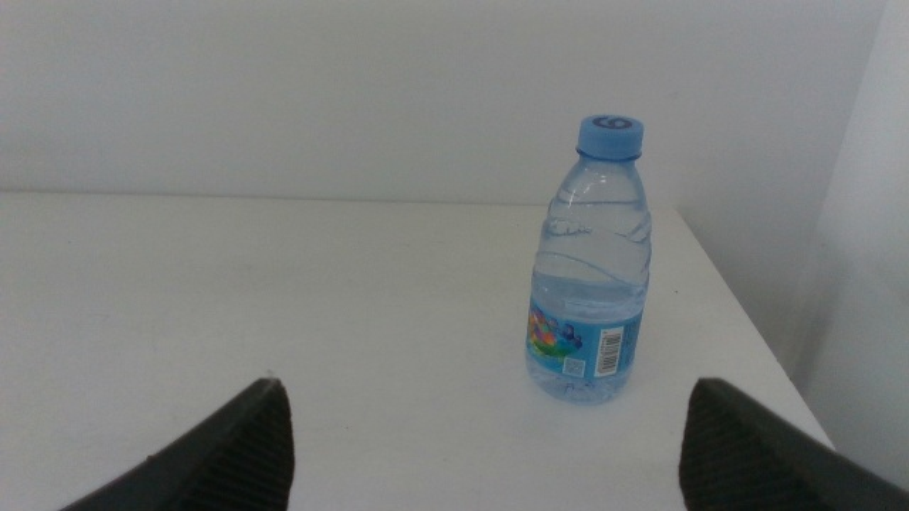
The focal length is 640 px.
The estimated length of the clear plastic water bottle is sixteen centimetres.
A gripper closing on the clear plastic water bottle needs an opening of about six centimetres.
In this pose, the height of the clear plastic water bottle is sixteen centimetres.
